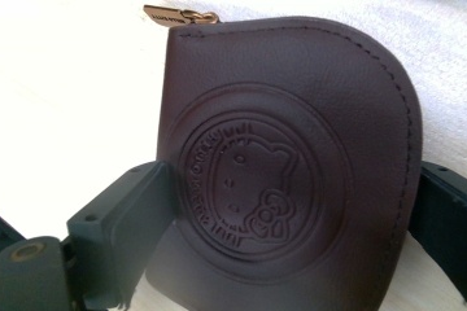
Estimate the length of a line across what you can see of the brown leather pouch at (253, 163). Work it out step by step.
True size ≈ 8.1 cm
Edge pixels: (157, 155), (418, 177)
Size in the image = √((418 − 157)² + (177 − 155)²) = 262 px
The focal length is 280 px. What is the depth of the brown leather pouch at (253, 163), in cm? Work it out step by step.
Distance = focal length × true size ÷ size in the image = 280 × 8.1 ÷ 262 = 8.7 cm
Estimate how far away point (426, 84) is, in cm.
9.1
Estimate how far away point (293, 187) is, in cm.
8.3
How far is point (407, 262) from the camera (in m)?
0.10
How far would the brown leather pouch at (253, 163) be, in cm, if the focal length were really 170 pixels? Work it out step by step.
Distance = focal length × true size ÷ size in the image = 170 × 8.1 ÷ 262 = 5.3 cm
